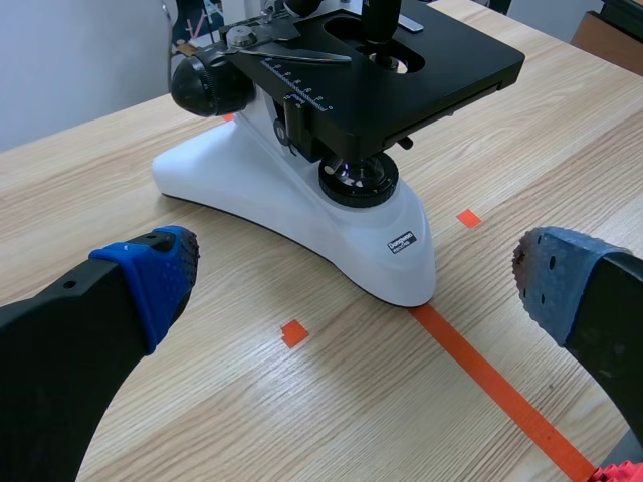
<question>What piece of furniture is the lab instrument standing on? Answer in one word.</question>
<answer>Table</answer>
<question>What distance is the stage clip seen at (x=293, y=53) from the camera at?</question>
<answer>It's 230 millimeters away.</answer>
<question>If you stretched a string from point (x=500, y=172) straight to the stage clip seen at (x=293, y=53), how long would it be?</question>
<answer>It's about 312 millimeters.</answer>
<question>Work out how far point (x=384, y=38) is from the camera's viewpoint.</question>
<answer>Around 237 millimeters.</answer>
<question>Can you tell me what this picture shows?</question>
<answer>A white and black microscope stands on a light wooden table marked with orange tape, with two dark gripper fingers with blue tips reaching in from the sides.</answer>
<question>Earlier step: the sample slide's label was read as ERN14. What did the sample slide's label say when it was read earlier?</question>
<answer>The sample slide's label said ERN14.</answer>
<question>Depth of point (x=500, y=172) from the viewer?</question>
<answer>About 450 millimeters.</answer>
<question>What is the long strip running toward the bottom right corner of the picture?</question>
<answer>It is a strip of orange tape on the tabletop.</answer>
